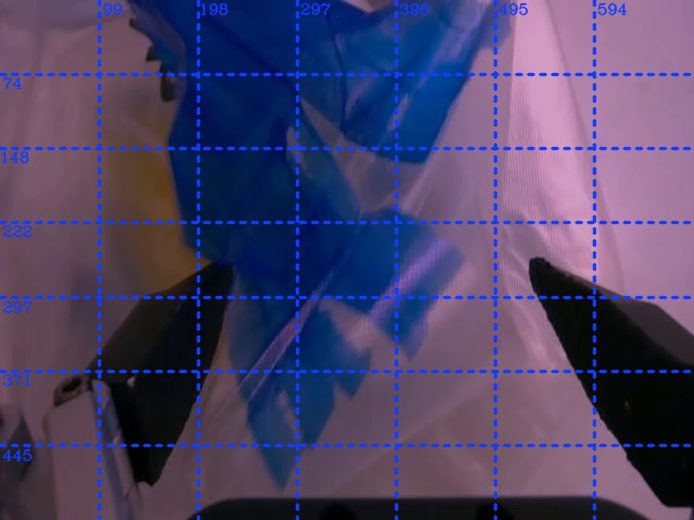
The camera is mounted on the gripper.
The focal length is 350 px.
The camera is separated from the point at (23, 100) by 7.4 in.
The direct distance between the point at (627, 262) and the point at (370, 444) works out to 5.8 in.
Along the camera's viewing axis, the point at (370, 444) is 7.3 in out.
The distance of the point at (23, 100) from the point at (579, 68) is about 11.4 in.
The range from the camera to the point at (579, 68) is 6.7 in.
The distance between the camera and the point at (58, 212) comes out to 7.6 in.
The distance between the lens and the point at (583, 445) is 7.3 in.
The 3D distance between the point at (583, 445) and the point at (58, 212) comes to 11.9 in.
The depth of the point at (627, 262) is 6.8 in.
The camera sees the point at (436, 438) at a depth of 7.1 in.
